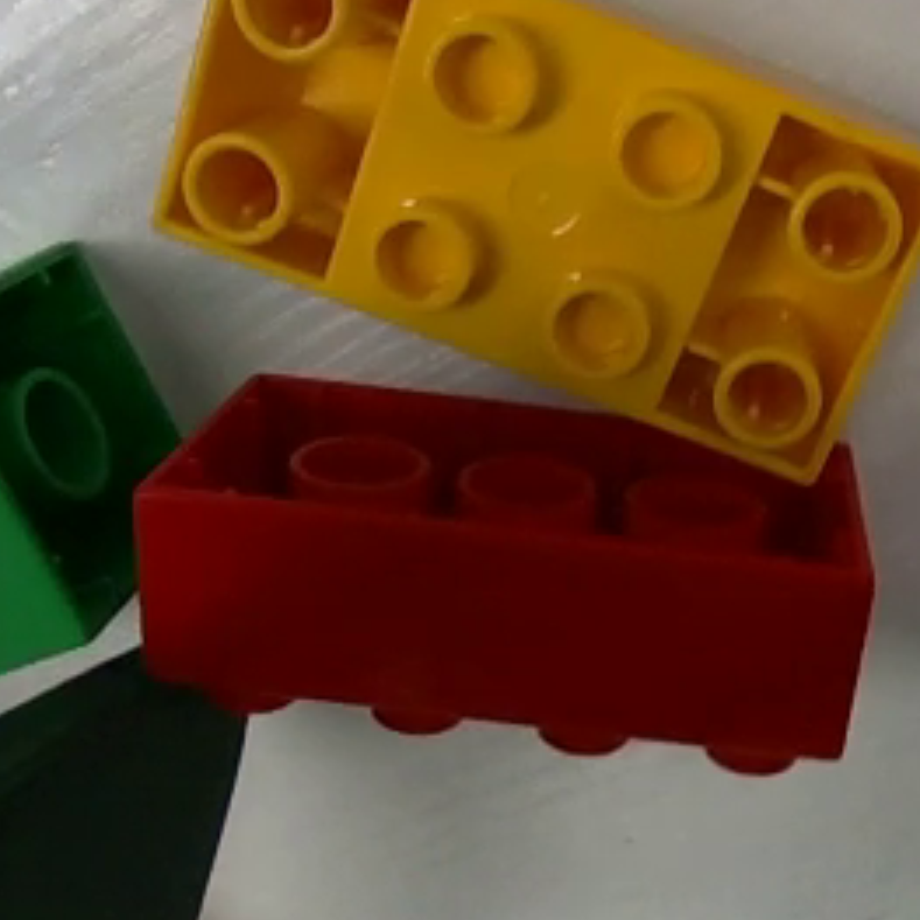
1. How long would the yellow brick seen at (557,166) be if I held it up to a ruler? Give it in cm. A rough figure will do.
approx. 6 cm
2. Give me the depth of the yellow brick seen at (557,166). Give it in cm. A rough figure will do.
approx. 11 cm
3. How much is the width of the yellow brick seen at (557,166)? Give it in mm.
approx. 31 mm
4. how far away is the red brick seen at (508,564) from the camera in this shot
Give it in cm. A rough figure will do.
approx. 12 cm
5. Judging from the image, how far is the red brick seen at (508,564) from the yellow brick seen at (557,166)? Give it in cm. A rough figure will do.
approx. 3 cm
